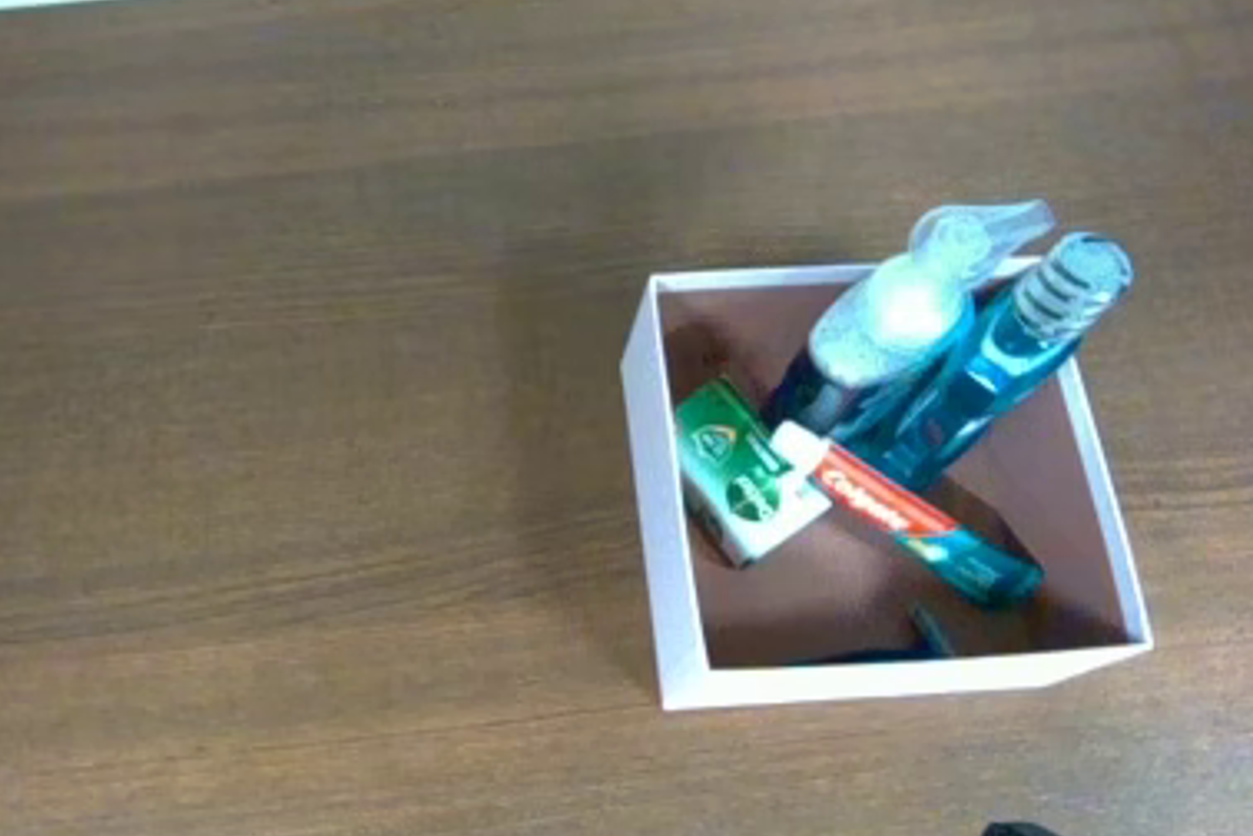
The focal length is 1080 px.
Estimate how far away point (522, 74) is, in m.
0.66
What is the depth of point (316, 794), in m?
0.52
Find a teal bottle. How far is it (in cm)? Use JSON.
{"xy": [1035, 320], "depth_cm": 43.2}
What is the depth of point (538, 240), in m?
0.62
